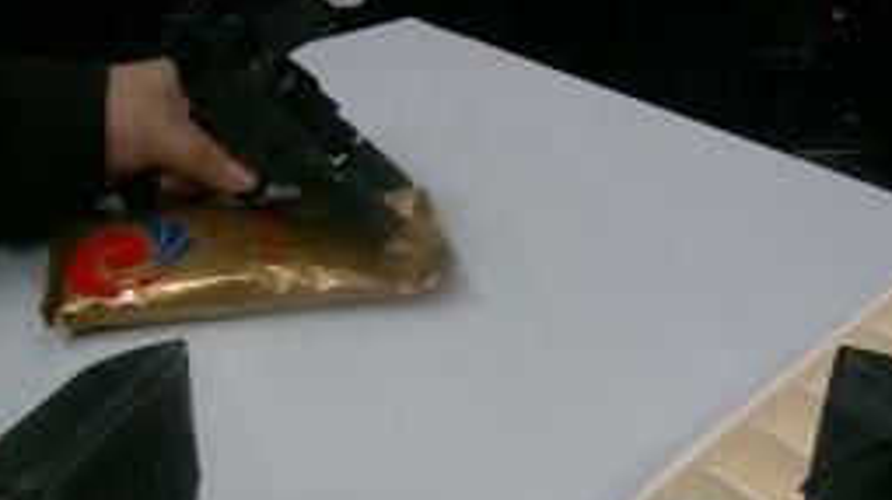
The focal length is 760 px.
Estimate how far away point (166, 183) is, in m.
0.400
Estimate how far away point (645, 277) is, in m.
0.397
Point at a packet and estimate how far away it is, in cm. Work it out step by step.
Pixel: (176, 263)
Edge pixels: (50, 275), (447, 237)
Apparent span = sqrt((447 - 50)^2 + (275 - 237)^2) = 399 px
Real span: about 19.1 cm
Distance from the camera = focal length * real span / apparent span = 760 * 19.1 / 399 = 36.4 cm
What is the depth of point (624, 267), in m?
0.405
